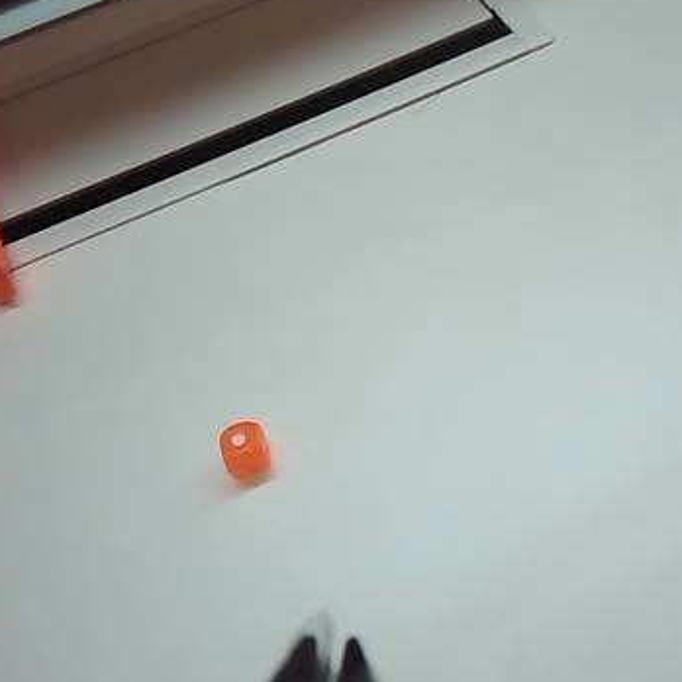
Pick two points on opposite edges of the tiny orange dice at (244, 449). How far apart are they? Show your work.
True size ≈ 1.7 cm
Edge pixels: (236, 424), (254, 478)
Size in the image = √((254 - 236)² + (478 - 424)²) = 57 px
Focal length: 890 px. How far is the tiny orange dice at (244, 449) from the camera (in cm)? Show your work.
Distance from the camera = focal length × true size / size in the image = 890 × 1.7 / 57 = 26.5 cm
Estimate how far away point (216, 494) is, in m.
0.257
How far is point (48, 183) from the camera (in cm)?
35.3
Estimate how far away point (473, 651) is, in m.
0.220
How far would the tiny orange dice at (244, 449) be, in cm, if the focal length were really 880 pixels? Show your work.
Distance from the camera = focal length × true size / size in the image = 880 × 1.7 / 57 = 26.2 cm
